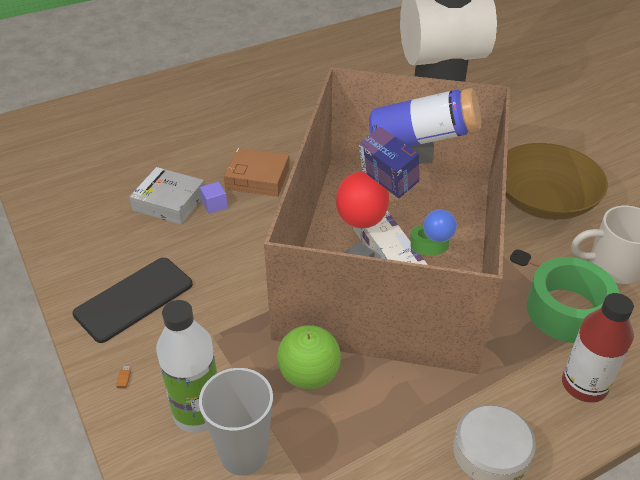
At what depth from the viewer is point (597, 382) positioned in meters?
0.841

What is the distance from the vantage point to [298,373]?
0.841m

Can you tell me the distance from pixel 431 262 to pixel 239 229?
11.14 inches

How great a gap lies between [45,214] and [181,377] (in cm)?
47.0

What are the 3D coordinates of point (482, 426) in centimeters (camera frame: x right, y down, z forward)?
(17.7, 20.4, 80.6)

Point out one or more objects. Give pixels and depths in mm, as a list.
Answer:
- jar (429, 117): 965 mm

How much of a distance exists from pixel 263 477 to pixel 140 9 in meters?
2.846

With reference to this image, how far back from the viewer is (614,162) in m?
1.198

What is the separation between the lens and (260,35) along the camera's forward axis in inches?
121.09

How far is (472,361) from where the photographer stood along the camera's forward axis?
2.899 ft

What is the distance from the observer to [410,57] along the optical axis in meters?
1.158

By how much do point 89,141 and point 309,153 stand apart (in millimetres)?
449

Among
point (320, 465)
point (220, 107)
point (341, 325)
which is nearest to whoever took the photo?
point (320, 465)

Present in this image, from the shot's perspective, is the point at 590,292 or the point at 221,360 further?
the point at 590,292

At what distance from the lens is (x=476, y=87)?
1.055 metres

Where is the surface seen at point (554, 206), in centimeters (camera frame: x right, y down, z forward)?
(35.4, -5.1, 111.4)

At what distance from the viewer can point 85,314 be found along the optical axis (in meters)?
0.957
